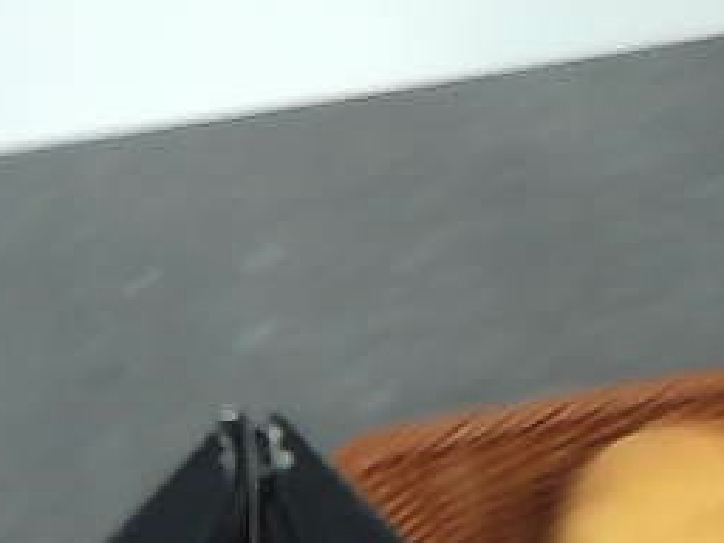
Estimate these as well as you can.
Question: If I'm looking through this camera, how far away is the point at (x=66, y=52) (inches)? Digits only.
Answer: 30.9

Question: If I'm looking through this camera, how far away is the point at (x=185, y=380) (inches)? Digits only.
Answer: 23.1

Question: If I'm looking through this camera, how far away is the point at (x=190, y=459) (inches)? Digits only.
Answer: 4.8

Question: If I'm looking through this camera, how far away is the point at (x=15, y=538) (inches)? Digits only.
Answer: 19.8

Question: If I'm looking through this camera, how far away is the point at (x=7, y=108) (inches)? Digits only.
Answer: 31.2

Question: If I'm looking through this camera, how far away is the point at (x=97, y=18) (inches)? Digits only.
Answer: 30.7

